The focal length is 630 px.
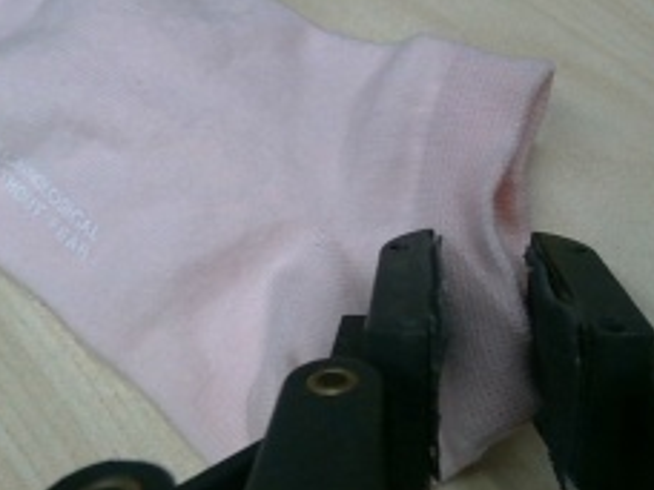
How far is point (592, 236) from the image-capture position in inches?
4.53

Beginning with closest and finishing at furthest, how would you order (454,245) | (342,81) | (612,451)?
(612,451)
(454,245)
(342,81)

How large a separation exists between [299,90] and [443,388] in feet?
0.194

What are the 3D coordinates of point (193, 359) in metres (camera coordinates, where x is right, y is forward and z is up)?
(-0.021, 0.106, -0.019)

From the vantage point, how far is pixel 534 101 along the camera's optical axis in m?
0.096

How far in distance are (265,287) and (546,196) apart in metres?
0.059

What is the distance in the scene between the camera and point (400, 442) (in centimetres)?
7.4

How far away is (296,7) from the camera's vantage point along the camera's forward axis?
0.471ft

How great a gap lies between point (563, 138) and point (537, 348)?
0.179 ft

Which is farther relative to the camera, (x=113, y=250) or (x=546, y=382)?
(x=113, y=250)

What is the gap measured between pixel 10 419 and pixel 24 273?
0.092ft

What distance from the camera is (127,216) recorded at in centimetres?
10.8

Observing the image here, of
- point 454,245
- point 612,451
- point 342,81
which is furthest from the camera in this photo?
point 342,81

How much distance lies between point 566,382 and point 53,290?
93 mm

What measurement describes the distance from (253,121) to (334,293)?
0.035 metres

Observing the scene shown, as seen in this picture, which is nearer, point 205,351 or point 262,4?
point 205,351

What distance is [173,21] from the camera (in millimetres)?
120

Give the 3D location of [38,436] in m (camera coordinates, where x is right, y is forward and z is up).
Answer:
(-0.052, 0.125, -0.036)

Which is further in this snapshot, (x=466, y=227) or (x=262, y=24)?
(x=262, y=24)

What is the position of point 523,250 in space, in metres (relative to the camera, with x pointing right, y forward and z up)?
(0.031, 0.094, -0.001)

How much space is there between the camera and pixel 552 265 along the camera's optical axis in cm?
8.5

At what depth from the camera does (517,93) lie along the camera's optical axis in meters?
0.096

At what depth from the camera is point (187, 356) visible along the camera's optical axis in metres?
0.105
